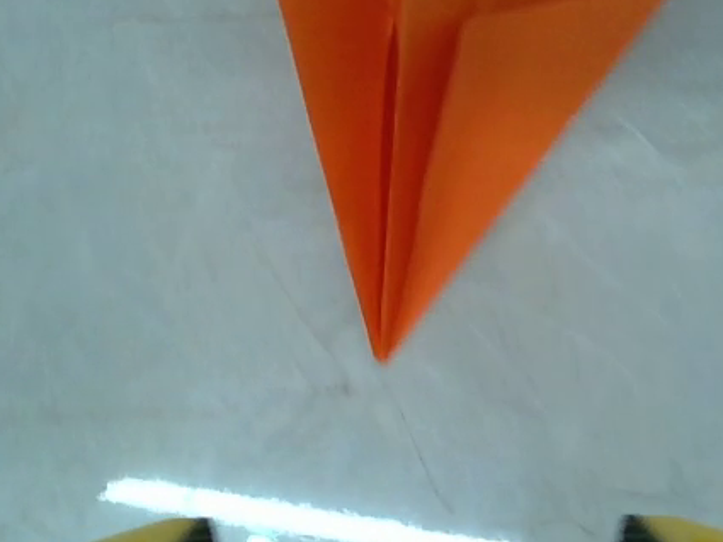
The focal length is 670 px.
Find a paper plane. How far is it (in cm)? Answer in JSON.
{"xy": [449, 94], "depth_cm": 18.6}
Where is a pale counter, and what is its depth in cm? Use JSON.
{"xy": [58, 230], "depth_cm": 20.7}
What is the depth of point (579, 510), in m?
0.211
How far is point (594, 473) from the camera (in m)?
0.208
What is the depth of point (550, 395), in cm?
20.5
